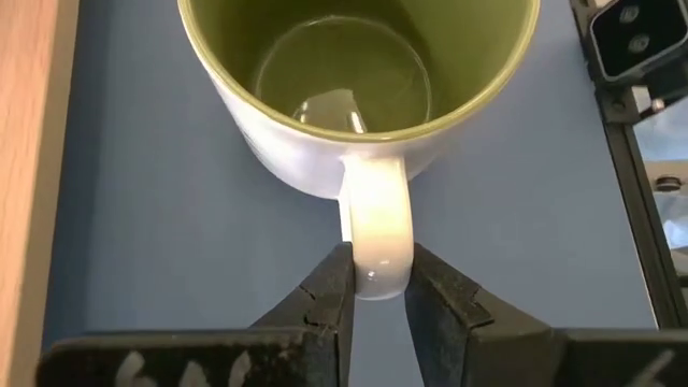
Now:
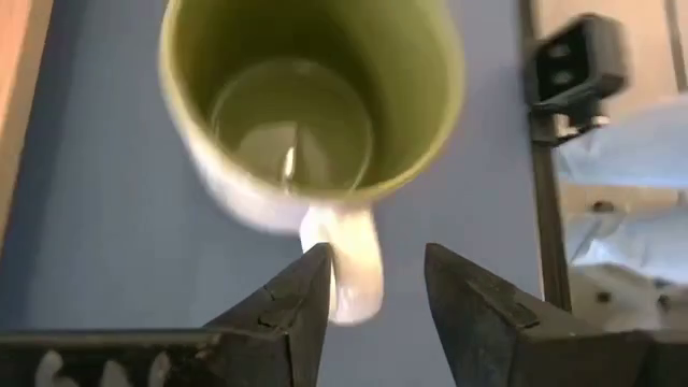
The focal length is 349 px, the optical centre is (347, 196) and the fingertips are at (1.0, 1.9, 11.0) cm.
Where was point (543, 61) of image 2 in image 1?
[614, 28]
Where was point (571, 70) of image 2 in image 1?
[646, 34]
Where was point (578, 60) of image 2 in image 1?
[655, 21]
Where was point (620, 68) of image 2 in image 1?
out of view
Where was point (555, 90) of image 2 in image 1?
[631, 61]
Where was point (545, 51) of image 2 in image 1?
[616, 14]
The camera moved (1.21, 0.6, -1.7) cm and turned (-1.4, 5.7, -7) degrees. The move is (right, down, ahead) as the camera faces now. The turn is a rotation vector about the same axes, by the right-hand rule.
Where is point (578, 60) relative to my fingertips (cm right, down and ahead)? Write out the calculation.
Match in image 1: (655, 21)
Lens distortion: small
With the camera's turn undone = (655, 21) rotated by (1.4, -5.7, 7) degrees = (618, 59)
Shift in x = 618 - 578 = 40 px
Pixels from centre = 618 - 347 = 271 px
Depth = (focal length * move right - pixels from centre * move ahead) / shift = (349 * 1.21 - 271 * (-1.7)) / 40 = (422.29 - (-460.7)) / 40 = 882.99 / 40 = 22.1 cm
Right of the camera ~ 14.9 cm
Down from the camera ~ -8.7 cm
Offset = (right, down, depth) - fingertips = (14.9, -8.7, 22.1) - (1.0, 1.9, 11.0) = (13.9, -10.6, 11.1) cm
If I closed now, would that point be between the fingertips? no
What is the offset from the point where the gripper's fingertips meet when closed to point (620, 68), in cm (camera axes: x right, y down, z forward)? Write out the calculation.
Match in image 1: out of view, so can't triangulate
Depth by eye ~ 20.3 cm
Right of the camera ~ 16.2 cm
Down from the camera ~ -7.6 cm
Offset = (right, down, depth) - fingertips = (16.2, -7.6, 20.3) - (1.0, 1.9, 11.0) = (15.2, -9.5, 9.3) cm
If I closed now, would that point be between the fingertips? no
